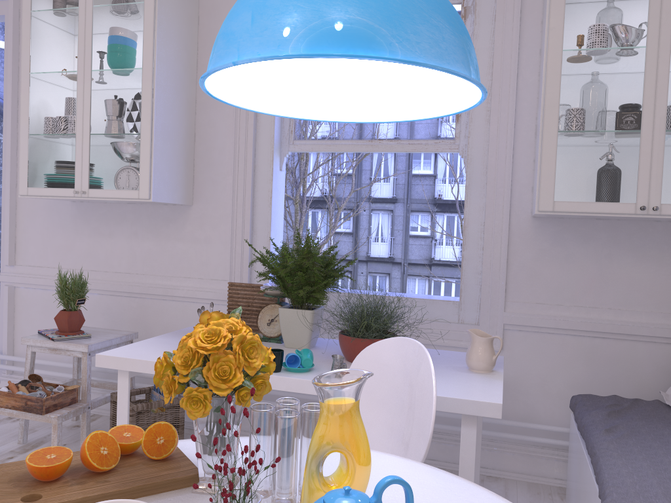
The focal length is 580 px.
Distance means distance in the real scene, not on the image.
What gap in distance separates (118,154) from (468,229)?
1778mm

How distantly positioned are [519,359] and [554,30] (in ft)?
4.81

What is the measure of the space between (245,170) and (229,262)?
51cm

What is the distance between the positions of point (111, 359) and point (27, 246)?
69.5 inches

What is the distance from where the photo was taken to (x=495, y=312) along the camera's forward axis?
9.15ft

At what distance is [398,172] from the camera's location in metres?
6.28

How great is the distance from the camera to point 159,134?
291 cm

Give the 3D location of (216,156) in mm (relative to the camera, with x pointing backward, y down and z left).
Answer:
(-3195, -524, 654)

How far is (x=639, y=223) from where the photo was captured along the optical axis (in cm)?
260

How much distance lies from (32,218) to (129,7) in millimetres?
1481

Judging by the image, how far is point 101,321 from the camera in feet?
11.3

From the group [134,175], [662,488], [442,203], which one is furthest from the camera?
[442,203]

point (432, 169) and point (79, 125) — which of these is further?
point (432, 169)

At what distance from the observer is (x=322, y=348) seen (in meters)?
2.53

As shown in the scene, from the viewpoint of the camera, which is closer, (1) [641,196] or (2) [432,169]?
(1) [641,196]

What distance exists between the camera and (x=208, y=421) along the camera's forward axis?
3.61 feet

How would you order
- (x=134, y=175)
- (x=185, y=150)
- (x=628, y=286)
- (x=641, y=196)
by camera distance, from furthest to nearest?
(x=185, y=150)
(x=134, y=175)
(x=628, y=286)
(x=641, y=196)

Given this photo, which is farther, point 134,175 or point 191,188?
point 191,188

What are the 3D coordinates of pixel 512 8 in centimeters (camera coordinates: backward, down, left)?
(-273, -114, -83)

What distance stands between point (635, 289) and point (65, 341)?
2.69m

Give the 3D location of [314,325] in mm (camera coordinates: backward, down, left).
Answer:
(-2463, 312, 90)

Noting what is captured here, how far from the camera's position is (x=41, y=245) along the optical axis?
140 inches

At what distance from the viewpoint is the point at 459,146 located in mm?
2949
